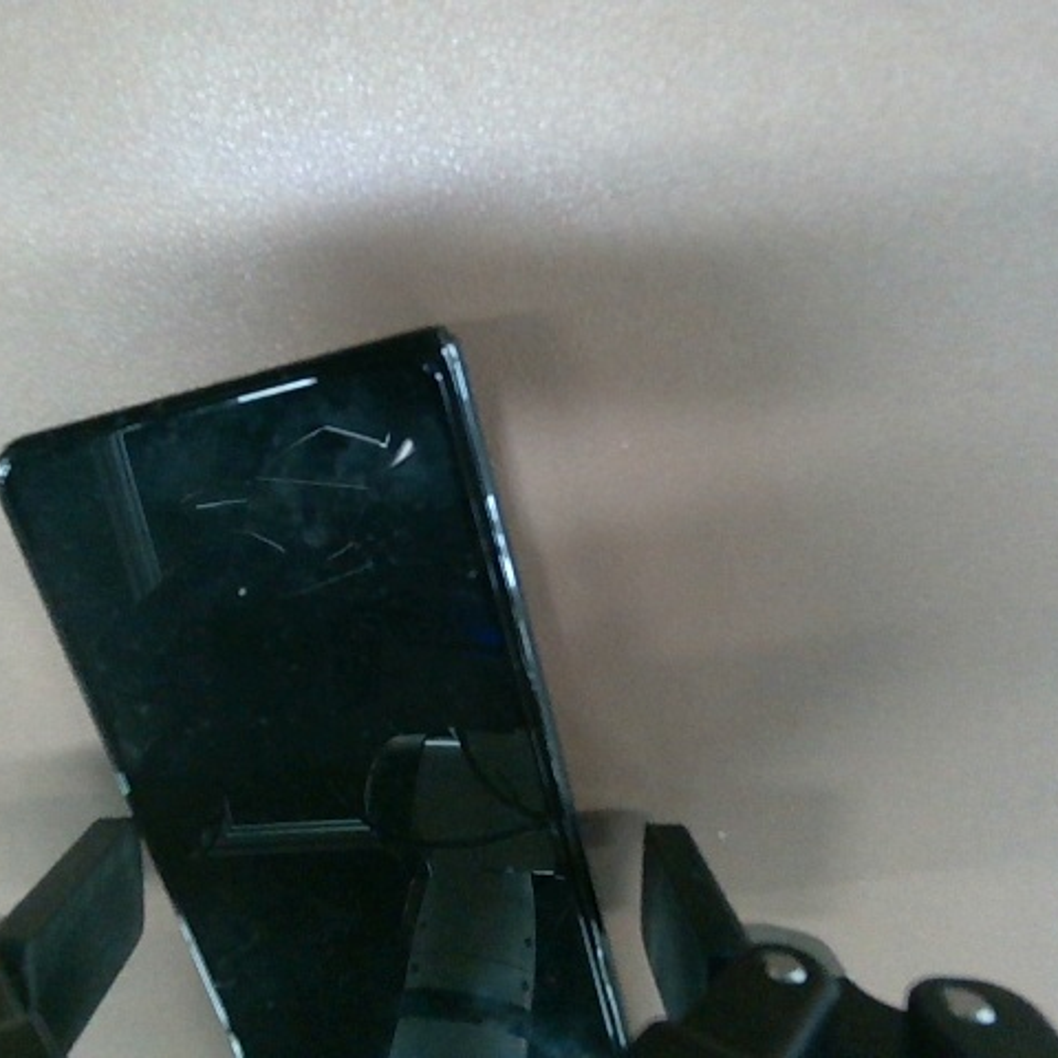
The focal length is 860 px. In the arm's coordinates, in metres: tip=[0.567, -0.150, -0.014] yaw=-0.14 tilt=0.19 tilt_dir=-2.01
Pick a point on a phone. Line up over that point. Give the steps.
Phone: pixel (272, 571)
Where the gripper would land: (401, 842)
Error right in the picture ≈ -0.014 m
Error up in the picture ≈ 0.064 m
Picture right, in the arm's axes = (cos(yaw), sin(yaw)) = (cos(-0.14), sin(-0.14)) = (0.990, -0.140)
Picture up, in the arm's axes = (-sin(yaw), cos(yaw)) = (0.140, 0.990)
Move = error right × picture right + error up × picture up = -0.014 × (0.990, -0.140) + 0.064 × (0.140, 0.990) = (-0.005, 0.065) m
Target = tip + move = (0.567, -0.150) + (-0.005, 0.065) = (0.562, -0.085) m
Length of the move = √((-0.005)² + 0.065²) = 0.065 m
Lined up already (within 0.02 m)? 0.065 ≥ 0.02, so no
